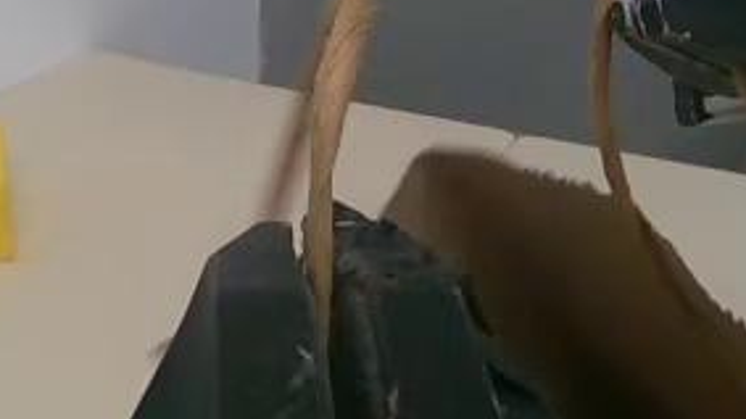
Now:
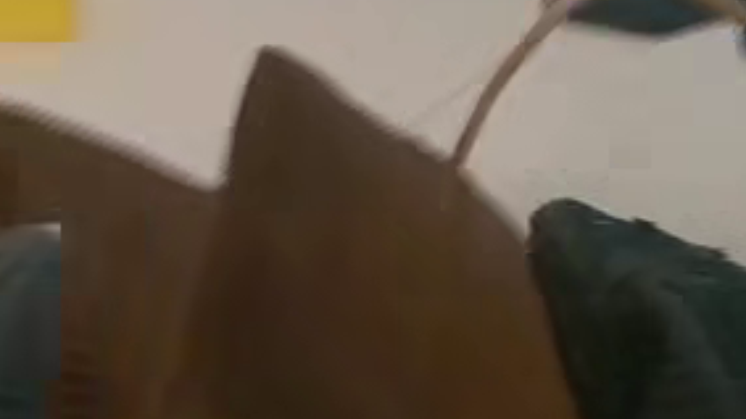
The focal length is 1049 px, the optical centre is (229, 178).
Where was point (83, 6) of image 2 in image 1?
[22, 220]
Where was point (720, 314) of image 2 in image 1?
on the gripper
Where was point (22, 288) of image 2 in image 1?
on the gripper
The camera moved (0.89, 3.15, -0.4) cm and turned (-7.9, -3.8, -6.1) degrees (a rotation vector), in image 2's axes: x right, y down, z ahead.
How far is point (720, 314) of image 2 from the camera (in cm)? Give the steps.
Match in image 1: it moves with the camera, so can't triangulate
Estimated depth ≈ 7.2 cm
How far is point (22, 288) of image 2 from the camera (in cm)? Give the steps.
Match in image 1: it moves with the camera, so can't triangulate
Estimated depth ≈ 8.1 cm
